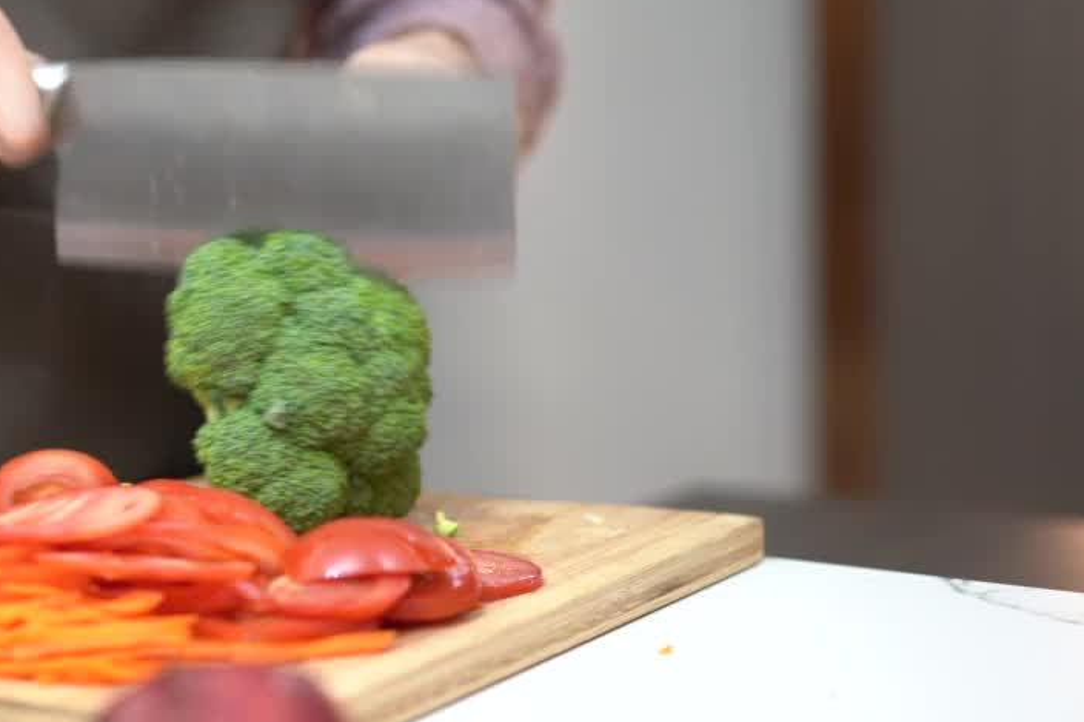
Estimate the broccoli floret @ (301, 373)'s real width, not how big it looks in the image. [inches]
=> The broccoli floret @ (301, 373): about 4.2 in.
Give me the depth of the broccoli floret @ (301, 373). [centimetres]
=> About 121.4 cm from the camera.
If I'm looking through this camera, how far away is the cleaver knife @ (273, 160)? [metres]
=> 1.306 m.
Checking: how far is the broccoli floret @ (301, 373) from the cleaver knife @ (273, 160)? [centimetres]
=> Estimated: 12.9 cm.
